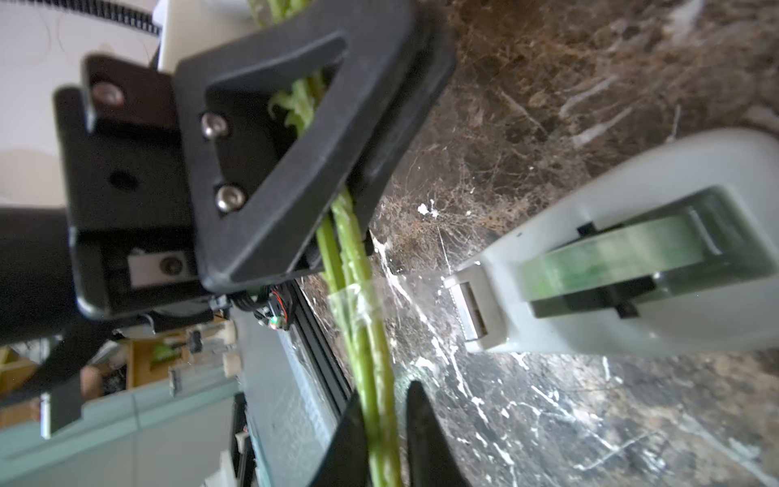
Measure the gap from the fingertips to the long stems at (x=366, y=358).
29 mm
